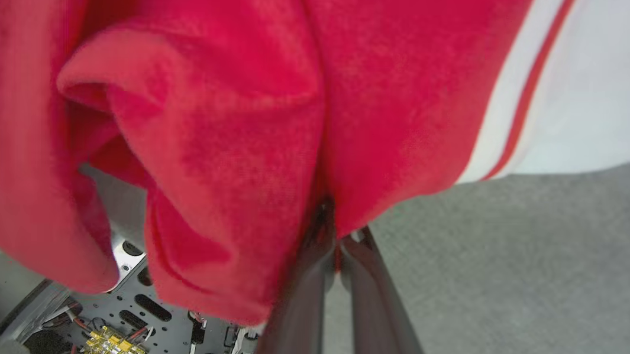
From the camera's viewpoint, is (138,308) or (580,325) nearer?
(580,325)

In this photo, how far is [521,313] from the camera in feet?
0.438

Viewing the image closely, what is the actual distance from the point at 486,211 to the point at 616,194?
0.047 m

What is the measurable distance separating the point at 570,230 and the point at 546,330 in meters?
0.065

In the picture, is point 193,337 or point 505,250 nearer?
point 505,250

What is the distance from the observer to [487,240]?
12.0 centimetres

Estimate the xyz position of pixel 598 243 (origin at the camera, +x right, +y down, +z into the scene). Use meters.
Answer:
(0.120, 0.028, 0.110)

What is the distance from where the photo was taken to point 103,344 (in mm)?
432

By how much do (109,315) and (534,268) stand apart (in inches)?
20.25

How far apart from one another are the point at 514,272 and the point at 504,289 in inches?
0.48

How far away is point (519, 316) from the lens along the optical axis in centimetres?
13.5

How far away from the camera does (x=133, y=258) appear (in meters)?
0.361

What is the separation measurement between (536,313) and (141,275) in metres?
0.421

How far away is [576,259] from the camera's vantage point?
0.376 ft

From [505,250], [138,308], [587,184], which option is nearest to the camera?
[587,184]

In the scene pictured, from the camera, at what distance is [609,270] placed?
11.4cm

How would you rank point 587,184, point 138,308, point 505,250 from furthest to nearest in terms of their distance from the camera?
point 138,308 → point 505,250 → point 587,184

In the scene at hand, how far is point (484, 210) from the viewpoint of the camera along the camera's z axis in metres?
0.113

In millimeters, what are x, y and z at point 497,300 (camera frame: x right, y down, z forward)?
(91, 61, 133)

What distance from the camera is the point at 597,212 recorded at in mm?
103

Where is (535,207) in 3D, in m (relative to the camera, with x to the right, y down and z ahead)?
(0.087, 0.012, 0.107)

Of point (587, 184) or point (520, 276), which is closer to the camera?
point (587, 184)

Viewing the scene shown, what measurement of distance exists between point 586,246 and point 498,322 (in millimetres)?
58
